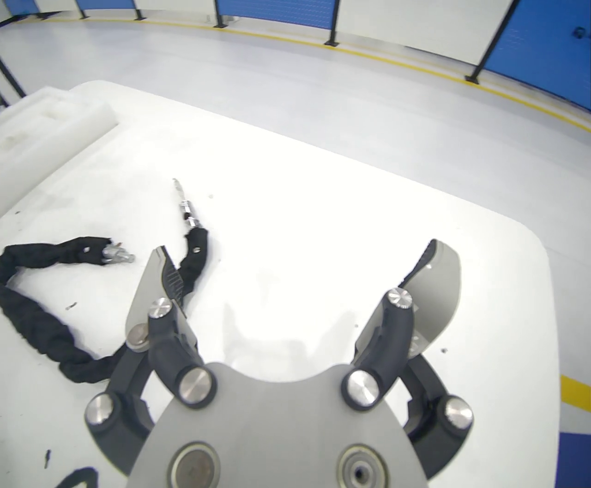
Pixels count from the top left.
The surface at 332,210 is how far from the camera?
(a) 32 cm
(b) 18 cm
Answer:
a
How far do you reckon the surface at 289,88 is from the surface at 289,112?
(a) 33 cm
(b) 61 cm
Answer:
a
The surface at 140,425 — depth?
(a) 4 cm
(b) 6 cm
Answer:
b
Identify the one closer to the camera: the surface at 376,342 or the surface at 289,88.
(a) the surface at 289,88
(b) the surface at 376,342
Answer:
b
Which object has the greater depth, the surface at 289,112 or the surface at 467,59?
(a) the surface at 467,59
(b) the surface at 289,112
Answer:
a
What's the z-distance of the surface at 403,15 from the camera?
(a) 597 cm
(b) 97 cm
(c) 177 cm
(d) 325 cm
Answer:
c
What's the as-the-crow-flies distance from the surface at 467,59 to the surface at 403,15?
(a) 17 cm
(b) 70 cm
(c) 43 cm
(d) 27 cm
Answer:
b
